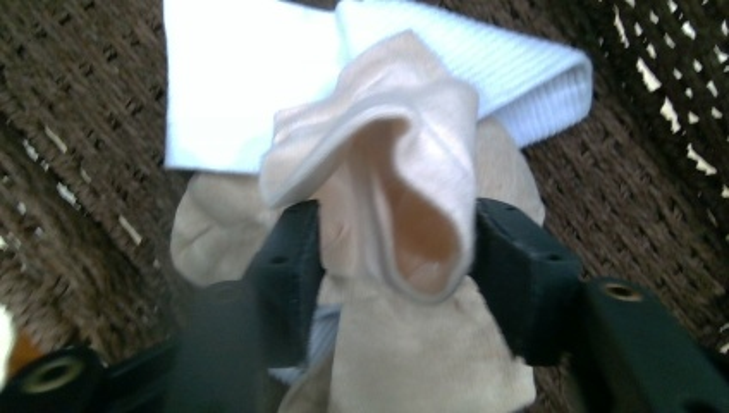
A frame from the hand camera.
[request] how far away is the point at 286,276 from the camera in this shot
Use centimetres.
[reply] 7.0 centimetres
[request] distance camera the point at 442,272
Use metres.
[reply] 0.083 metres
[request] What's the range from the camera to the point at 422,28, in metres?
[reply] 0.153 metres
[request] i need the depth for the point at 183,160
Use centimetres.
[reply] 15.6 centimetres
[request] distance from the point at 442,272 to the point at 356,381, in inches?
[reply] 3.6 inches
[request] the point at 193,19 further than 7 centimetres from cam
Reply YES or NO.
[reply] YES
